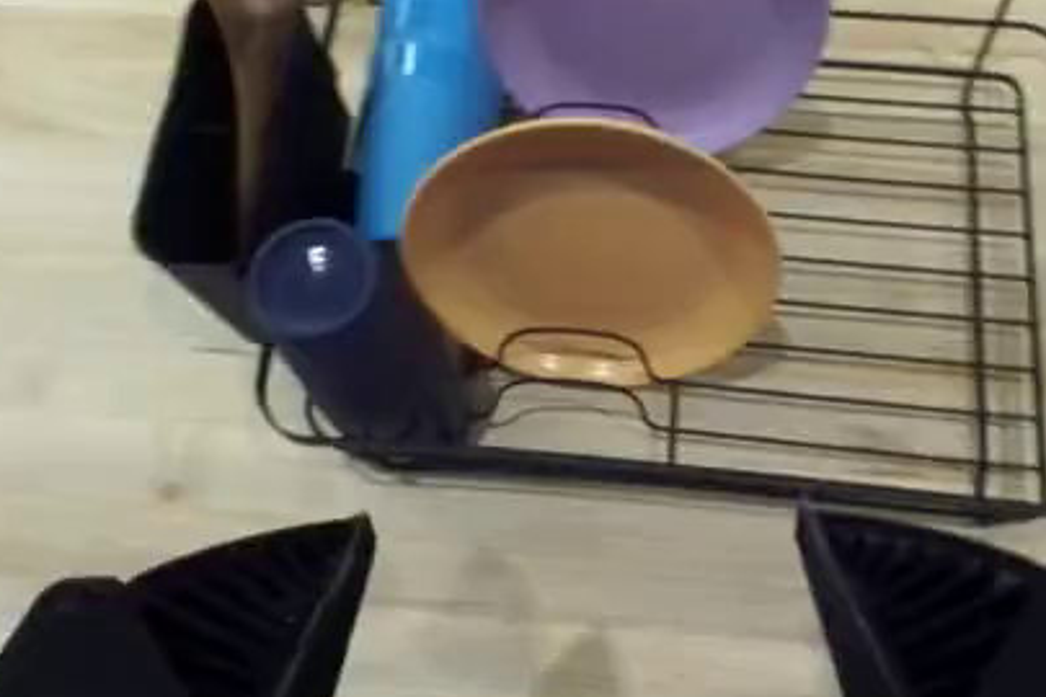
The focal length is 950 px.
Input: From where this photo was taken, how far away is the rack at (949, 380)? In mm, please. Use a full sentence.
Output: The rack at (949, 380) is at a depth of 520 mm.
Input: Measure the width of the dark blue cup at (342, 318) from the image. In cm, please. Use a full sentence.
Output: The dark blue cup at (342, 318) has a width of 5.8 cm.
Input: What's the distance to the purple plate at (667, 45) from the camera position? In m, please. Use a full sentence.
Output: Relative to the camera, the purple plate at (667, 45) sits at a depth of 0.495 m.
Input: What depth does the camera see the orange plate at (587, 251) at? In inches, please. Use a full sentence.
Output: The depth of the orange plate at (587, 251) is 17.8 in.
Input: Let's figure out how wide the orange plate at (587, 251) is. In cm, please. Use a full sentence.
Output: Side to side, the width of the orange plate at (587, 251) is about 17.3 cm.
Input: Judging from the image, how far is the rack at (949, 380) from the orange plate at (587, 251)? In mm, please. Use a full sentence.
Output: The Euclidean distance from the rack at (949, 380) to the orange plate at (587, 251) measures 219 mm.
